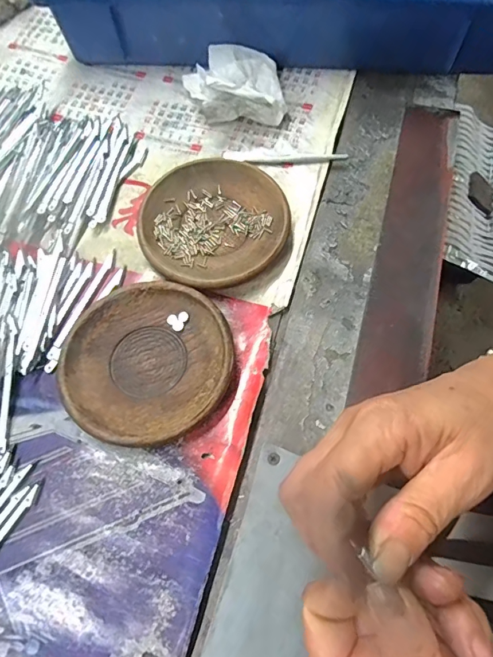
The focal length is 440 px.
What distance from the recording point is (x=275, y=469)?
0.275 m

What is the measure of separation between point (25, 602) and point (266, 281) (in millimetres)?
257

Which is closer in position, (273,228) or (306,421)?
(306,421)

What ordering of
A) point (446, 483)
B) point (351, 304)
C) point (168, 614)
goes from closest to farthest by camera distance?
point (446, 483) → point (168, 614) → point (351, 304)

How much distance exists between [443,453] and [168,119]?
1.164ft

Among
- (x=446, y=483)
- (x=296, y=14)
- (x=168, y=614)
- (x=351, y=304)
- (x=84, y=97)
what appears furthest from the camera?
(x=84, y=97)

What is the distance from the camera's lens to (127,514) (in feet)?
0.899

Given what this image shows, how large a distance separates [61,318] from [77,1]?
0.257m

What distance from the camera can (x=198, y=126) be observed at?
391mm

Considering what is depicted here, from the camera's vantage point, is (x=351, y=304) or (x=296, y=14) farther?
(x=296, y=14)

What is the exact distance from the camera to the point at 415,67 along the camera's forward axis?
0.399 m

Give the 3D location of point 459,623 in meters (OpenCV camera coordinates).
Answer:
(0.086, 0.118, 0.176)

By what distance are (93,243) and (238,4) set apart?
0.760ft

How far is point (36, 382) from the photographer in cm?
30.7

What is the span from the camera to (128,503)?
0.276 metres

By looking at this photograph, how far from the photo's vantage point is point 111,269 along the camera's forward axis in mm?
338

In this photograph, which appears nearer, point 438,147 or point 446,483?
point 446,483

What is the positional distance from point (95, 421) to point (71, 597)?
10.2 cm

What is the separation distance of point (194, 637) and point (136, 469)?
0.325 ft

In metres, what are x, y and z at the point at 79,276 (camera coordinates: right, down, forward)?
(-0.127, -0.040, 0.334)

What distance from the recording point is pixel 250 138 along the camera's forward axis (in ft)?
1.257

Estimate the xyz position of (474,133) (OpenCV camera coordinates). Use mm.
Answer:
(543, -465, 1044)

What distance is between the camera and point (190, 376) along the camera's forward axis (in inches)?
11.80
